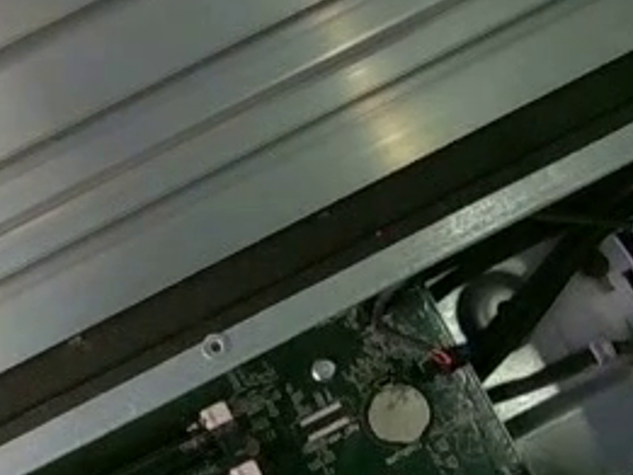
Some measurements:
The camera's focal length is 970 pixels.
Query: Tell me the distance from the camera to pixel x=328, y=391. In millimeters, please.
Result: Around 324 mm.
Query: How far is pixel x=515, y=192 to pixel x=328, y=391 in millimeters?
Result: Around 152 mm.
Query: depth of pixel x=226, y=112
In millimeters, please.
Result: Around 369 mm.
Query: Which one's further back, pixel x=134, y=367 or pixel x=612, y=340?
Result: Pixel x=612, y=340.
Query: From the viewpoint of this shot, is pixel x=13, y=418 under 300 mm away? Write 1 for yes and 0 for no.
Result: 1
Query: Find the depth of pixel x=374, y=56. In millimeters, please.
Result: Around 381 mm.
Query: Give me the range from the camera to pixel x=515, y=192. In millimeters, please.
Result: Around 187 mm.
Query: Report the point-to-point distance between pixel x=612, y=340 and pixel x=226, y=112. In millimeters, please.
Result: Around 160 mm.
